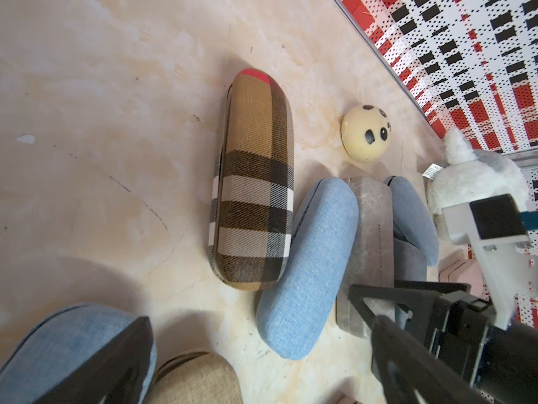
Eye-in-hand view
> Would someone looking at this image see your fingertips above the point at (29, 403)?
Yes.
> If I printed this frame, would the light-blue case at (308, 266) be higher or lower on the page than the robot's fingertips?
The light-blue case at (308, 266) is higher in the frame.
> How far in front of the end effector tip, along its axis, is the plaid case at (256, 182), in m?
Approx. 0.08 m.
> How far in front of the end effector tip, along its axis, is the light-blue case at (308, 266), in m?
Approx. 0.08 m.
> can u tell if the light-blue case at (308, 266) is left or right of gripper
Right, I think.
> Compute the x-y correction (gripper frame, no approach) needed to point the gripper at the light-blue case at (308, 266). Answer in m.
It's 0.04 m to the right and 0.04 m down.
